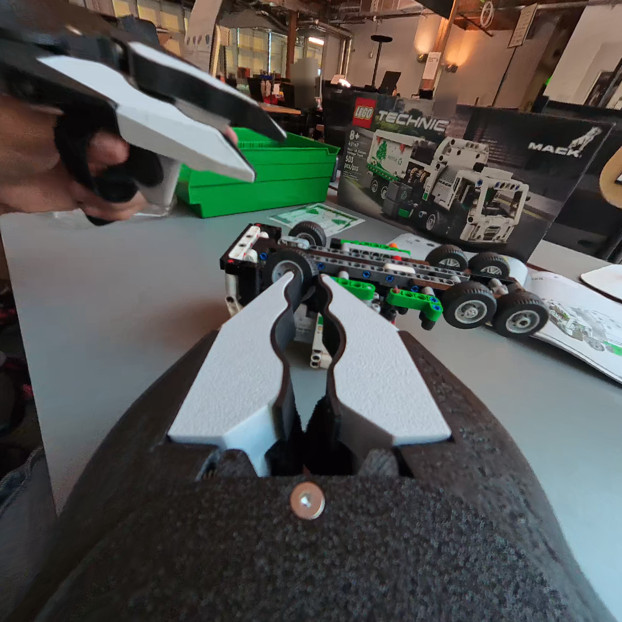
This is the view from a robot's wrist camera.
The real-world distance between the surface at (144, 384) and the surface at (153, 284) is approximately 132 mm.
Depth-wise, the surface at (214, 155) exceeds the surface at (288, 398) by 62 mm.
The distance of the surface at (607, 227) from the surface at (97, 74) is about 1504 mm.
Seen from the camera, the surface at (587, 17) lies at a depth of 4657 mm.
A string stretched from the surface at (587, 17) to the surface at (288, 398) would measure 8248 mm.
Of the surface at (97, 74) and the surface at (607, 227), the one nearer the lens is the surface at (97, 74).
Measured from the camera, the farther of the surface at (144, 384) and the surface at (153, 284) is the surface at (153, 284).
